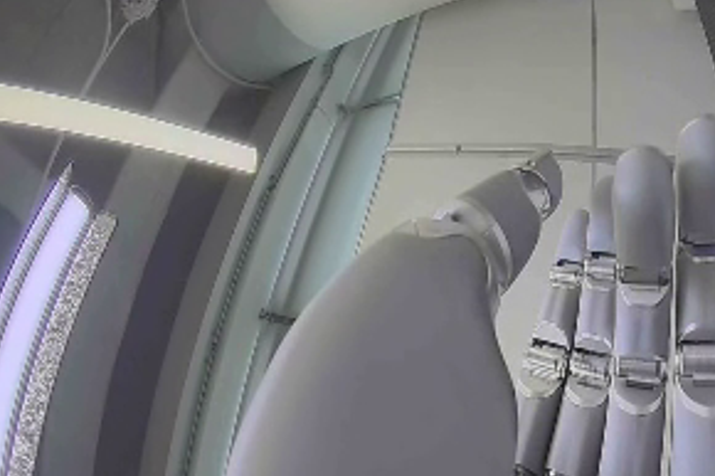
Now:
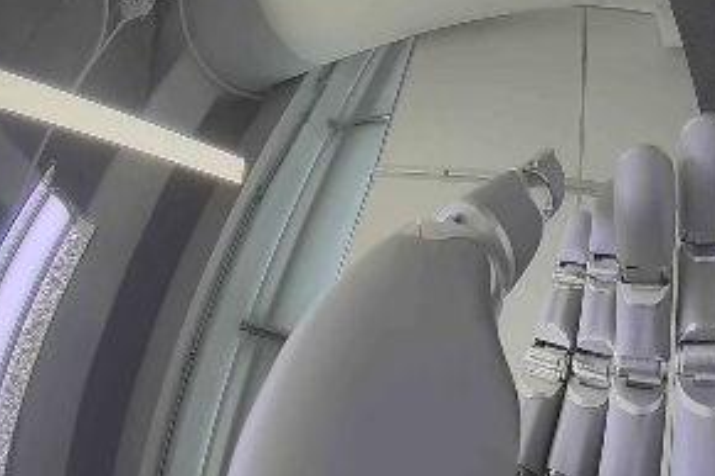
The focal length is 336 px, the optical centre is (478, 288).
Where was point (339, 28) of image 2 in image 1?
[344, 11]
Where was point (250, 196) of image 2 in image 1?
[263, 185]
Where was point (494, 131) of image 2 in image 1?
[506, 103]
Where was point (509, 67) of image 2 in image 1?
[517, 39]
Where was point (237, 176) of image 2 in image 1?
[250, 166]
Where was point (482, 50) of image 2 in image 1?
[489, 23]
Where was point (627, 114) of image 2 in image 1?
[639, 79]
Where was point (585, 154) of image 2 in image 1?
[598, 124]
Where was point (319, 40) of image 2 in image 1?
[324, 25]
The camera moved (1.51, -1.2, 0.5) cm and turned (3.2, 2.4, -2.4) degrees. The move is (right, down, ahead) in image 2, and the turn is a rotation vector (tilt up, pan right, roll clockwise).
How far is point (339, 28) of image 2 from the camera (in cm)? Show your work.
Same point in image 1: (344, 11)
Lens distortion: too large to triangulate
Depth ≈ 120.7 cm
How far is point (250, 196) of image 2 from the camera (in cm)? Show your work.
Same point in image 1: (263, 185)
Lens distortion: too large to triangulate
Depth ≈ 132.3 cm
